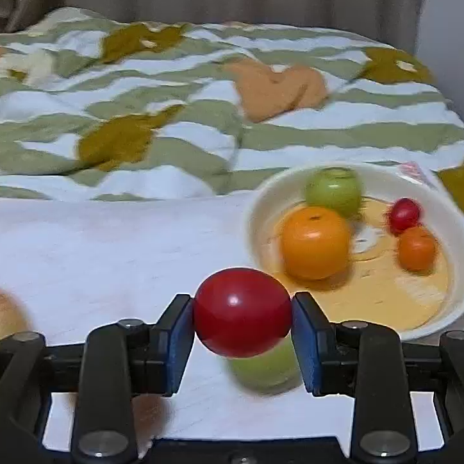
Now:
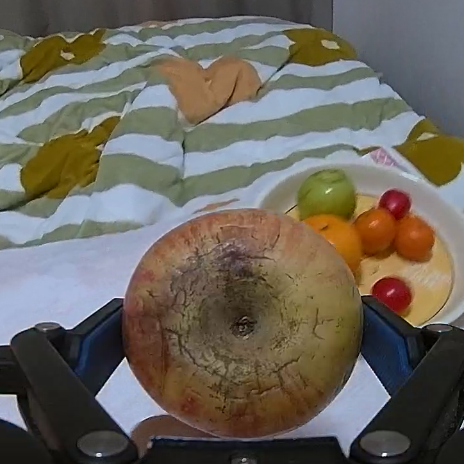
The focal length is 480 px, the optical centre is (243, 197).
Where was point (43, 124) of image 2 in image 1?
[111, 102]
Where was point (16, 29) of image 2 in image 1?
[104, 13]
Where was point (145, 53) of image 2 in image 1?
[221, 50]
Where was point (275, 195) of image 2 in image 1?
[284, 185]
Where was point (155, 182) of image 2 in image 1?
[200, 169]
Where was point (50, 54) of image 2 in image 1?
[131, 39]
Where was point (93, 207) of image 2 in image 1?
[134, 183]
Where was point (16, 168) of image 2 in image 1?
[75, 138]
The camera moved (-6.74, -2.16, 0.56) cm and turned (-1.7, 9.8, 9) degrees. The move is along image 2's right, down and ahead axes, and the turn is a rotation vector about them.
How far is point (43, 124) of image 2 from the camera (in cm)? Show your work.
Match in image 1: (111, 102)
Lens distortion: too large to triangulate
Depth by eye ≈ 86.5 cm
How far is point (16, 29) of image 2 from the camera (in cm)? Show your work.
Match in image 1: (104, 13)
Lens distortion: too large to triangulate
Depth by eye ≈ 125.6 cm
